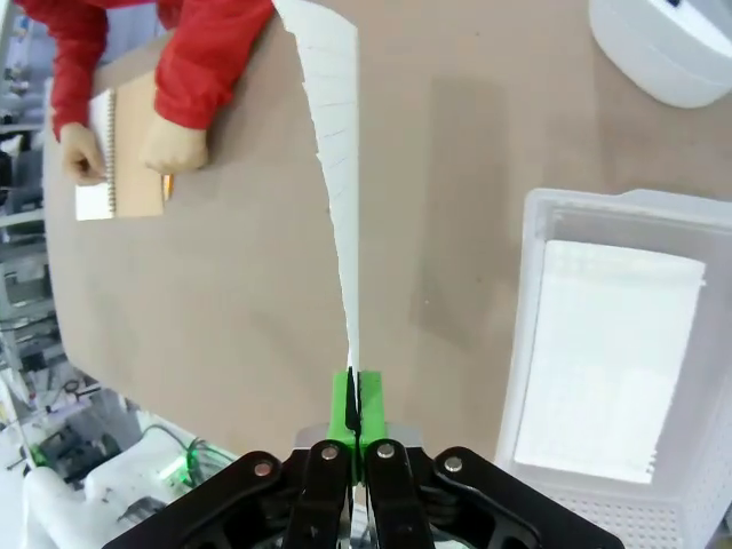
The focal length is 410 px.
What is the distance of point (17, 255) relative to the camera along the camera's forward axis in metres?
1.902

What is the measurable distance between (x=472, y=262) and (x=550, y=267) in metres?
0.065

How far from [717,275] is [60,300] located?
108.4 centimetres

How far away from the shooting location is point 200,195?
466 mm

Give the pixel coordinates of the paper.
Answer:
(334,184)

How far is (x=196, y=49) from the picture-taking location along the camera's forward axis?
0.350 meters

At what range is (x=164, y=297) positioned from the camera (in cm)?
54.1

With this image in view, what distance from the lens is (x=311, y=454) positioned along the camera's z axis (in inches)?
3.83

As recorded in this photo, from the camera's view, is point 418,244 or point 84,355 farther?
point 84,355

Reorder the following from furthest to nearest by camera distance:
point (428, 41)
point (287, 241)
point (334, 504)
point (287, 241), point (428, 41), point (334, 504)

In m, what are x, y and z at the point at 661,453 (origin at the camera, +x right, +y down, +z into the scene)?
(0.267, 0.153, 0.287)

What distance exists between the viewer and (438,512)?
0.092m

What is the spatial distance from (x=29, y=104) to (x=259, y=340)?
12.336 feet

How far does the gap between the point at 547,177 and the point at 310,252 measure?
23.2cm

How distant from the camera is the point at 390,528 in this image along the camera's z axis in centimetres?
7.3

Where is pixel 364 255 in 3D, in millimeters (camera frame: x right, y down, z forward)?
(-2, -26, 384)

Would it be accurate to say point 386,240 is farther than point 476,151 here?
Yes

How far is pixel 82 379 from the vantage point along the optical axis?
2.498 metres
